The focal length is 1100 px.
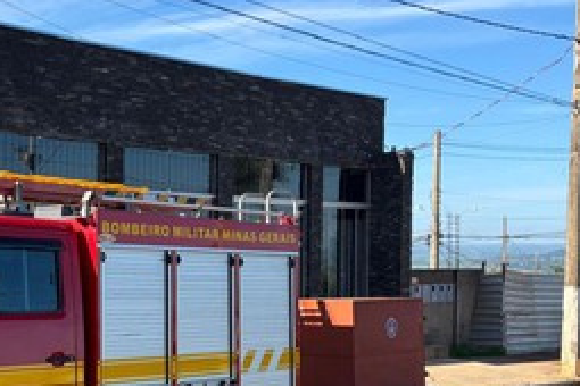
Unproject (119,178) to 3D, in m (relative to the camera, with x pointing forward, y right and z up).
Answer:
(18.72, -2.94, 0.26)

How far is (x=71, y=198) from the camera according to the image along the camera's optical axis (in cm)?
867

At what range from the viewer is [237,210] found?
982cm

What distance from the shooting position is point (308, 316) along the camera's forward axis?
37.6 ft

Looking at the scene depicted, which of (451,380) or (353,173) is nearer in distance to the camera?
(451,380)

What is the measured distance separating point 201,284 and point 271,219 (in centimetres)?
144

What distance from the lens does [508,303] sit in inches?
1067

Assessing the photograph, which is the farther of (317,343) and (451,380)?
(451,380)

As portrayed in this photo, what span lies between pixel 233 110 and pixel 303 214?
320 centimetres

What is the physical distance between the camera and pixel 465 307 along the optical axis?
27289 millimetres

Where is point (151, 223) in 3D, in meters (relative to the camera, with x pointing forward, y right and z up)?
(8.57, -1.09, -0.24)

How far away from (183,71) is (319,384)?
981cm

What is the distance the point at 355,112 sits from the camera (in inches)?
964

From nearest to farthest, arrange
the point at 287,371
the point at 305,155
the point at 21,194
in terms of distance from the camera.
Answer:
the point at 21,194 → the point at 287,371 → the point at 305,155

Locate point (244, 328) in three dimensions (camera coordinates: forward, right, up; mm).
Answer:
(9494, -395, -1169)

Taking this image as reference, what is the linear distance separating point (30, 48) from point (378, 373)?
845cm

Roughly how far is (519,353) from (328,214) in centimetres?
674

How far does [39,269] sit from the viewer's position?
7702mm

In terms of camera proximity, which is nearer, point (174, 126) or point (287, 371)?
point (287, 371)

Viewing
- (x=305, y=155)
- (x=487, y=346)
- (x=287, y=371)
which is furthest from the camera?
(x=487, y=346)

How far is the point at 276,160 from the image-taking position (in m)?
22.4

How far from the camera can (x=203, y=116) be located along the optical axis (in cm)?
2034

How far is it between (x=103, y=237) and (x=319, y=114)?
611 inches
